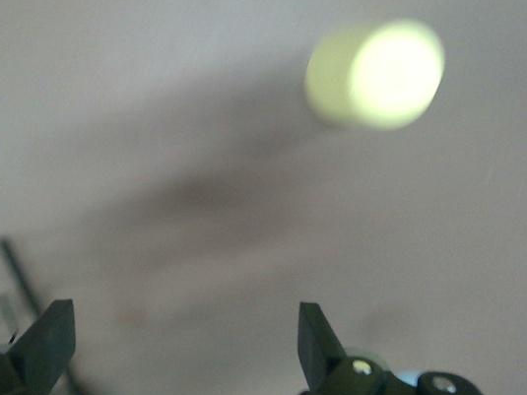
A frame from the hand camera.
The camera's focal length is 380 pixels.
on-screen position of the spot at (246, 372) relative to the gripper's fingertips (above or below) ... below
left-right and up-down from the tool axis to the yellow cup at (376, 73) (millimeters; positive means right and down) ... 107, -110
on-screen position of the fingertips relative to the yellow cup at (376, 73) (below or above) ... below
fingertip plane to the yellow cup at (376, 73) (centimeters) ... 7.4
